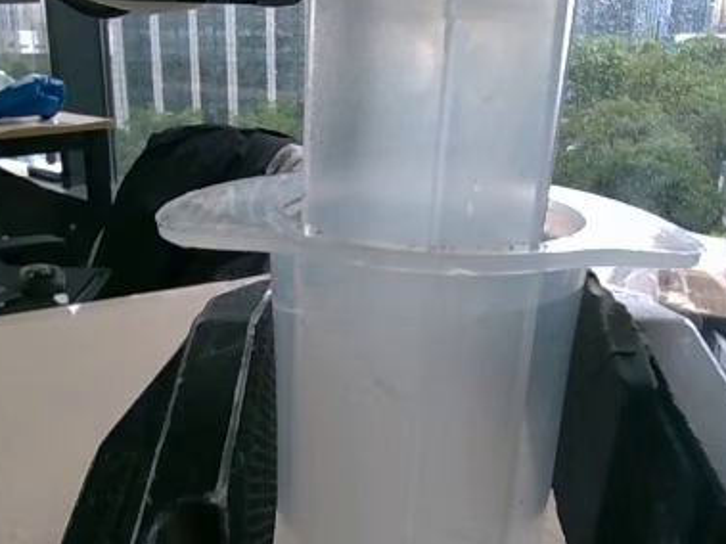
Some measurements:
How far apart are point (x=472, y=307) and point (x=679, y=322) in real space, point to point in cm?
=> 2 cm
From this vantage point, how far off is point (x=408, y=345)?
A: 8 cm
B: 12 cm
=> A
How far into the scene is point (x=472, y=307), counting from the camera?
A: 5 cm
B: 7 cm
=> B
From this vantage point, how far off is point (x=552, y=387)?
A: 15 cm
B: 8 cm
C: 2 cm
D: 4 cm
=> B
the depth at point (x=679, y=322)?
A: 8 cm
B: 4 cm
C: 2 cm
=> A
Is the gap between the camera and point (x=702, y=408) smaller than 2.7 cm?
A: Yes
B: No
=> B
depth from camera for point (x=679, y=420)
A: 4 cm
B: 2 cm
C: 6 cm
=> C
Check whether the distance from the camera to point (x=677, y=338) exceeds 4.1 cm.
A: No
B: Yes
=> B
